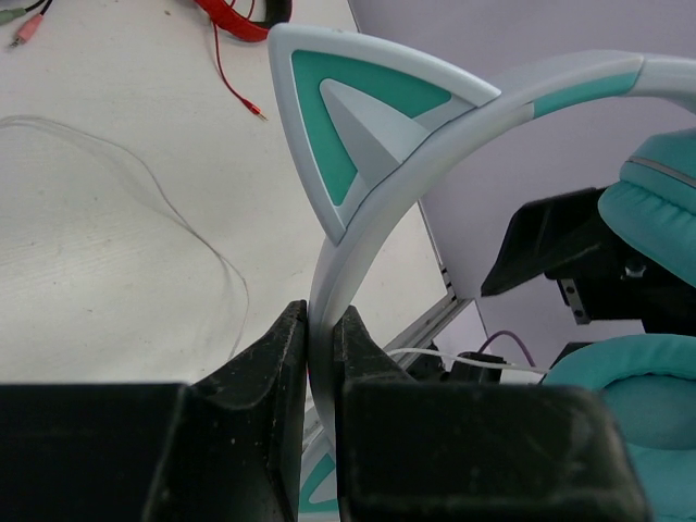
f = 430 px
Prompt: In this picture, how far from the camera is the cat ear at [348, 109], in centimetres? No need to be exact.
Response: The cat ear at [348, 109] sits about 10 centimetres away.

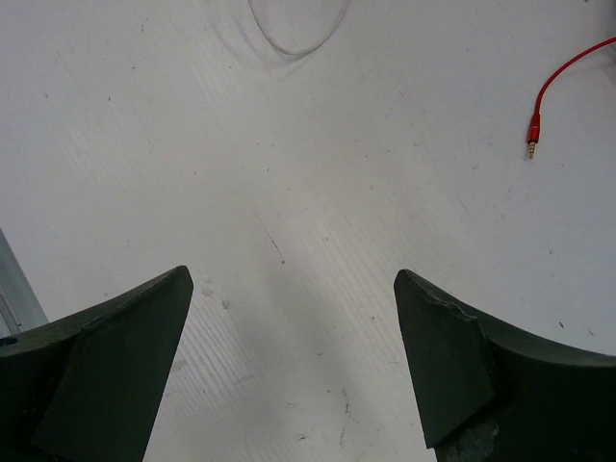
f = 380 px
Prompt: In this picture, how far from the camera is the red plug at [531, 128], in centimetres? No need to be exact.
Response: The red plug at [531, 128] sits about 28 centimetres away.

